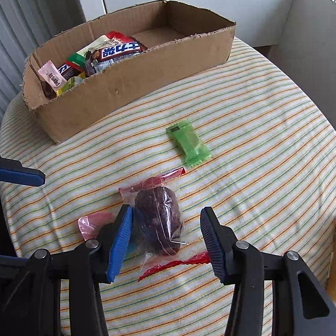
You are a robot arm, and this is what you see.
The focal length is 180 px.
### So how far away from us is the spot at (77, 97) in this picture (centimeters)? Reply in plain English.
Close to 11.5 cm.

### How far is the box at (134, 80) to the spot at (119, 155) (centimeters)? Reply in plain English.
6.7 cm

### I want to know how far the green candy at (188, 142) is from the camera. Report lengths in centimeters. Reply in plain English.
14.4 cm from the camera.

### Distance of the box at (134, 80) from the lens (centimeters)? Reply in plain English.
Depth: 13.9 cm.

